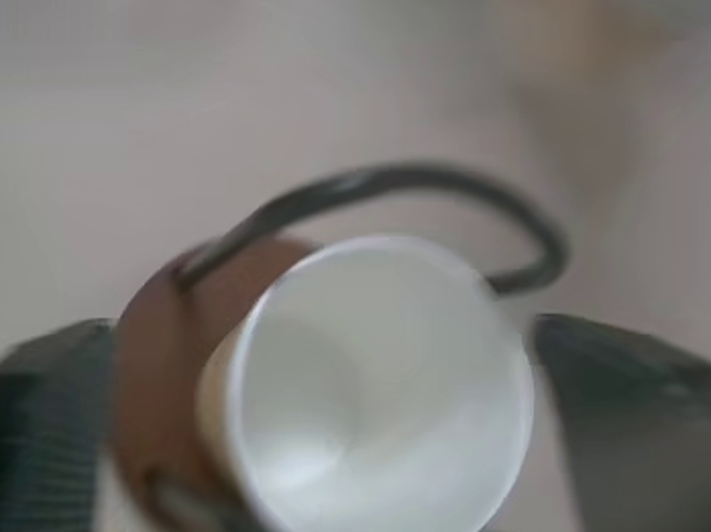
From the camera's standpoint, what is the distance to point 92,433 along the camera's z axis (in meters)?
0.09

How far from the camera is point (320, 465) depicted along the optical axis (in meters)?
0.25

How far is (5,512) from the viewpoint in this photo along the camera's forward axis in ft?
0.20

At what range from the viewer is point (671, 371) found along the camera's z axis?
0.08 m

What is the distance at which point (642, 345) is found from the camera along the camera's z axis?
3.49 inches

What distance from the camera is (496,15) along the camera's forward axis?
1.110 ft
